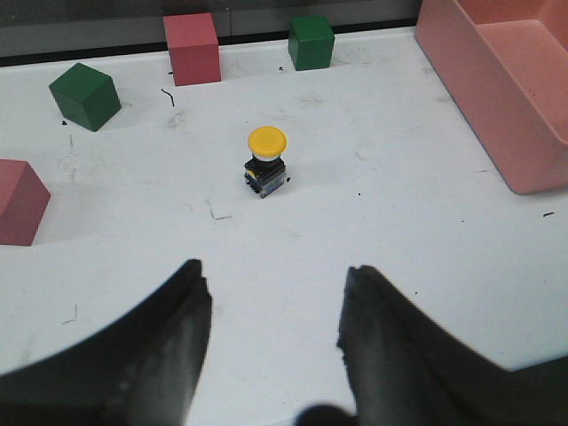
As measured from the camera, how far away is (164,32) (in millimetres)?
573

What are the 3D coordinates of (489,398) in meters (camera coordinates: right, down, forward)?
(0.030, 0.030, 0.065)

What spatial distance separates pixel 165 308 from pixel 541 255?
1.544 feet

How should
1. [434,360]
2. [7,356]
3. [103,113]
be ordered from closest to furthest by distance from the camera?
[434,360], [7,356], [103,113]

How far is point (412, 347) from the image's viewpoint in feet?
0.26

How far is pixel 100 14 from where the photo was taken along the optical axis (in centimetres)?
53.1

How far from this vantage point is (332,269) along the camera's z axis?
1.414ft

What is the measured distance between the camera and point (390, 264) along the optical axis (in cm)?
43.8

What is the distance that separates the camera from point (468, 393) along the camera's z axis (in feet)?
0.22

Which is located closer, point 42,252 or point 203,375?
point 203,375

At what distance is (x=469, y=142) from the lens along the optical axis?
21.14 inches

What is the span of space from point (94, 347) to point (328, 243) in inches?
15.03

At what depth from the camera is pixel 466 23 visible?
51.6cm

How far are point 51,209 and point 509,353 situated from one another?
463 millimetres

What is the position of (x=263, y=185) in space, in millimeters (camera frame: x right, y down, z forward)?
(-22, -8, 450)

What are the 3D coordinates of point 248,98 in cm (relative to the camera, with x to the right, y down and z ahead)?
(-4.7, -12.0, 55.5)

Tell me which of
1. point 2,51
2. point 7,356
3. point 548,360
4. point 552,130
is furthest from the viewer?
point 2,51

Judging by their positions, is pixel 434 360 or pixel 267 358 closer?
pixel 434 360

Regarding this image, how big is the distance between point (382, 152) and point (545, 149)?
0.17 meters

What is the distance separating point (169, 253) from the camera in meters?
0.43

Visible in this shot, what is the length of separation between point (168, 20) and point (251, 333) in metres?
0.38

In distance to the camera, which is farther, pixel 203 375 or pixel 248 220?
pixel 248 220

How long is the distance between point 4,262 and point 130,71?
10.93 inches
